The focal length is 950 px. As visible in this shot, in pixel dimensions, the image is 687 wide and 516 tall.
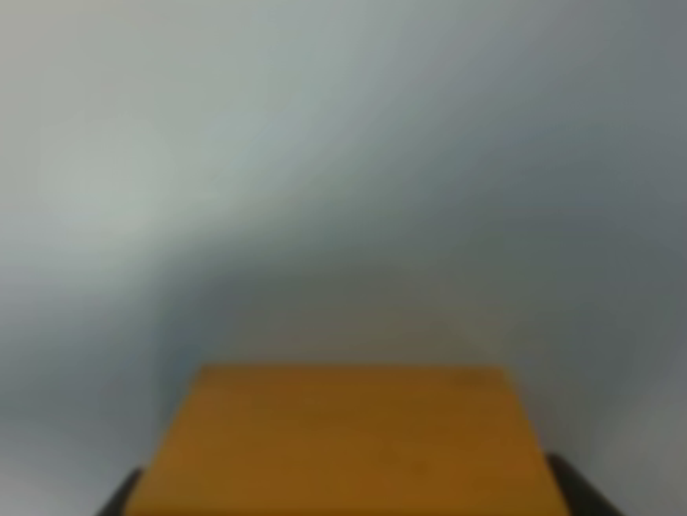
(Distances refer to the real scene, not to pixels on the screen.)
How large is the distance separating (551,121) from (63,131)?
59 mm

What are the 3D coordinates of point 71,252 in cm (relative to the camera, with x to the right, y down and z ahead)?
(-3.5, -0.1, 12.1)

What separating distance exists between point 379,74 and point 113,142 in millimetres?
34

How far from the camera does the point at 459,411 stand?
0.118 m

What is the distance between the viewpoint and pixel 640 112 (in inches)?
4.55

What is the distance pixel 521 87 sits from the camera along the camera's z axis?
0.115 metres

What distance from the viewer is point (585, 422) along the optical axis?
0.412ft

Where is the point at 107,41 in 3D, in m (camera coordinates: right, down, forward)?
(-0.028, -0.026, 0.115)

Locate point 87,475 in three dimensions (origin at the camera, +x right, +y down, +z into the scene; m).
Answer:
(-0.034, 0.029, 0.127)

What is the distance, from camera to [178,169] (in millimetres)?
119

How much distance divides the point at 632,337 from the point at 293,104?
51 mm

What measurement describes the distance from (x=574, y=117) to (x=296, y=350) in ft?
0.150

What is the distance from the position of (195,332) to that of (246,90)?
32 mm

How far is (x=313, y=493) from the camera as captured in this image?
10.1 cm

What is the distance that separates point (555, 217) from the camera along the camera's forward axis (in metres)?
0.119

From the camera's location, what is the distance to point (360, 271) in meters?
0.123

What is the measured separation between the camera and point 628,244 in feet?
0.392

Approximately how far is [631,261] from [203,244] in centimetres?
5.3
